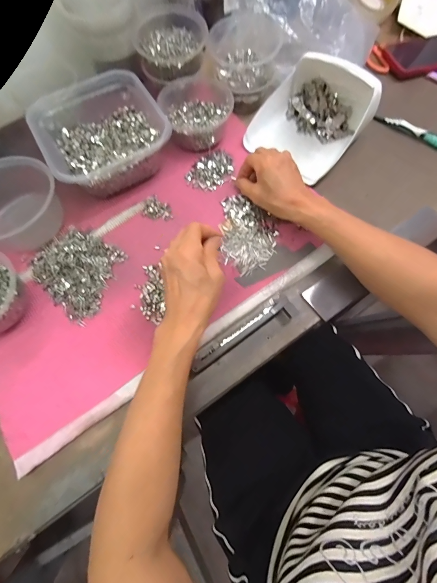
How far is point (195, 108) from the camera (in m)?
0.46
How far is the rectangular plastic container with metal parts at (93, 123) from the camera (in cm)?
44.8
